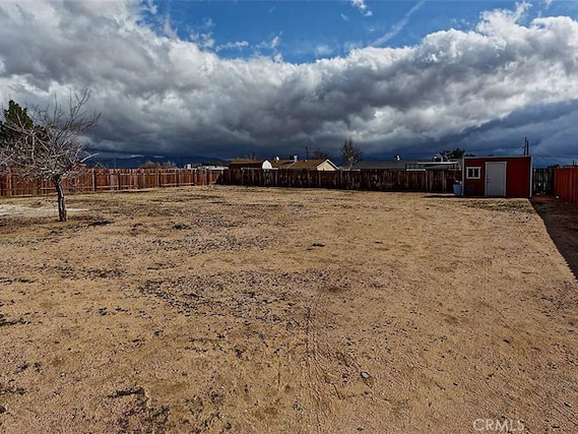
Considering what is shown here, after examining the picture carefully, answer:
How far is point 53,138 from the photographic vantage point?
404 inches

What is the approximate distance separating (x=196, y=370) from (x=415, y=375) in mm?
1785

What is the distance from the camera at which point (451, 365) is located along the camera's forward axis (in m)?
3.30

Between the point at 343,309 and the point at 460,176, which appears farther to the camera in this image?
the point at 460,176

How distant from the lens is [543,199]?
1926 centimetres

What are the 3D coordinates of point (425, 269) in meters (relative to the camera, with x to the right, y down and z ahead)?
(2.16, 0.84, 6.22)

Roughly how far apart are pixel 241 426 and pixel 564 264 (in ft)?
20.6

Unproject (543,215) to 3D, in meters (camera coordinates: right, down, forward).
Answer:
(8.27, -0.03, 12.78)

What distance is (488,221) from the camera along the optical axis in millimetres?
11668

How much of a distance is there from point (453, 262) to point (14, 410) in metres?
6.23

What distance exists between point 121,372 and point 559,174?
23.9 meters

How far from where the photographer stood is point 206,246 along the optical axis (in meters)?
7.78

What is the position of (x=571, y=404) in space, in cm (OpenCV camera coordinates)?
(200, 133, 279)

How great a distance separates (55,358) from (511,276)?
5.88m

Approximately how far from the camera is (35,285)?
5.24m

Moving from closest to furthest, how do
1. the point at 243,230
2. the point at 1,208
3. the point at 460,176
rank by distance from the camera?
the point at 243,230 → the point at 1,208 → the point at 460,176

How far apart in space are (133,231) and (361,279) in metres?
6.21

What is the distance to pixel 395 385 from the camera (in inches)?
118

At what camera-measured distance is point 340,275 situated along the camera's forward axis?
583 cm

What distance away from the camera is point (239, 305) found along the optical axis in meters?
4.59

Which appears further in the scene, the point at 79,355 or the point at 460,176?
the point at 460,176

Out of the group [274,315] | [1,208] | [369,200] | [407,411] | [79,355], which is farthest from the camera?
[369,200]

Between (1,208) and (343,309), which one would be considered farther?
(1,208)
